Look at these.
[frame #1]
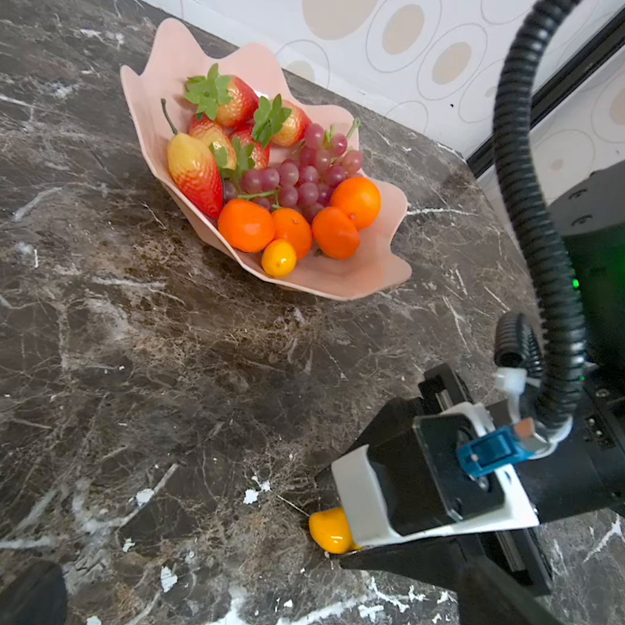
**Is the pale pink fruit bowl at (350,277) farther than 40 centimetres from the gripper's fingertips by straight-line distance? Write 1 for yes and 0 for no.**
0

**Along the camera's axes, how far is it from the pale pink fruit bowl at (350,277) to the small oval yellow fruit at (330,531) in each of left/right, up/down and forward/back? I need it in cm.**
left by 3.3 / down by 15.7 / back by 9.3

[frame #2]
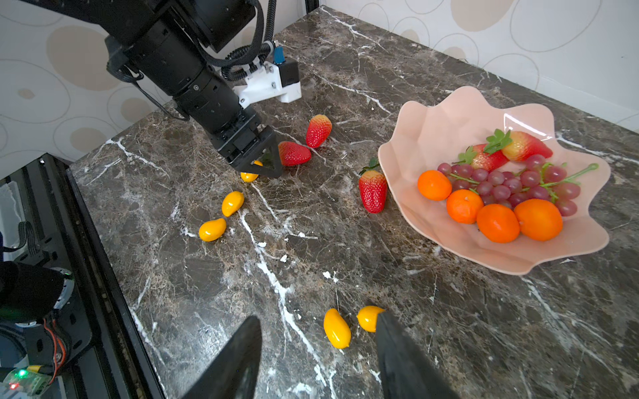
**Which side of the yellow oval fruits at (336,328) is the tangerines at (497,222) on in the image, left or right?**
right

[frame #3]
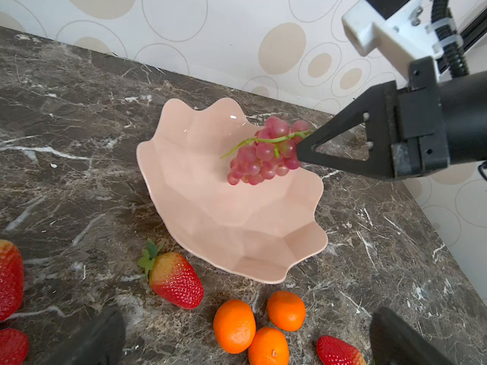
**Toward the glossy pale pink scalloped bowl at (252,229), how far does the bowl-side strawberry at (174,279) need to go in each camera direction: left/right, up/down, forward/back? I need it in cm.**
right by 7.7 / up by 2.6 / forward by 10.2

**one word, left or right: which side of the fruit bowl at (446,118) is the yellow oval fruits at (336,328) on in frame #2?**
left

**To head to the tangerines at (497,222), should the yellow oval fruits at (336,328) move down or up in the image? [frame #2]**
up

